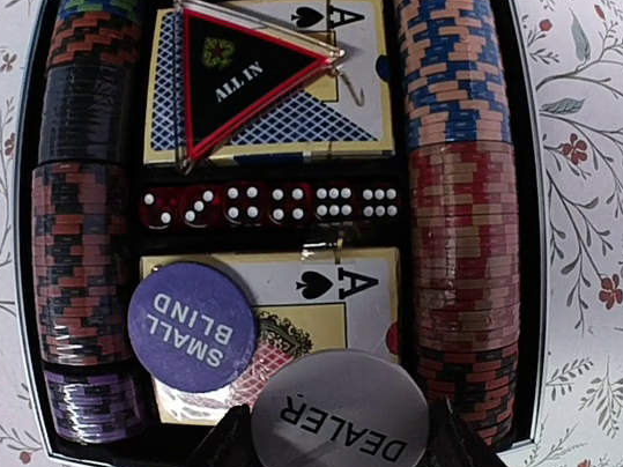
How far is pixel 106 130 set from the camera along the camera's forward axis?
0.123m

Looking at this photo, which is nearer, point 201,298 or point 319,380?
point 319,380

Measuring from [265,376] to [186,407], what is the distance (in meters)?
0.033

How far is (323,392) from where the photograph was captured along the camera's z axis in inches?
3.58

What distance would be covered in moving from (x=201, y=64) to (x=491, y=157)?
10.4 cm

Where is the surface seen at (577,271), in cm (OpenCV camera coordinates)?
(12.7, 1.9, 15.9)

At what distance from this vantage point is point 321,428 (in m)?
0.091

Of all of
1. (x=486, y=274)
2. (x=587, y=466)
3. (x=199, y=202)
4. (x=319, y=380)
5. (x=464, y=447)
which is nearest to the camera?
(x=464, y=447)

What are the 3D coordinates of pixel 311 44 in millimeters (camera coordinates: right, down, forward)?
(-1, -67, 128)

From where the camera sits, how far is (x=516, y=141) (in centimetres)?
12.8

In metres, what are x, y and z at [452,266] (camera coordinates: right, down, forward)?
(0.044, 0.010, 0.118)

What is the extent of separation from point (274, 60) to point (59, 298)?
110 millimetres

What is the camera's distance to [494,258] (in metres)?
0.114

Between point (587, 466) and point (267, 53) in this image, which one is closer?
point (267, 53)

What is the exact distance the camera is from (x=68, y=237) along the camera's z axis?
0.376 feet

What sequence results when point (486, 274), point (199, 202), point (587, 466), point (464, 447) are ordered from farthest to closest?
point (587, 466), point (199, 202), point (486, 274), point (464, 447)

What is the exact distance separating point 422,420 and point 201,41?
14.0 centimetres

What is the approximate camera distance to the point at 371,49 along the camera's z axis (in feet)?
0.436

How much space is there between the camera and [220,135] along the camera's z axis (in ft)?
0.418

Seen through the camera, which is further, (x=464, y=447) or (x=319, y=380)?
(x=319, y=380)

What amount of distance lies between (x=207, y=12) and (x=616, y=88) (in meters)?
0.210

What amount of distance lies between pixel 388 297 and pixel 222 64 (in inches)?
3.94

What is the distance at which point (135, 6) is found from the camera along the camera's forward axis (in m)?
0.127
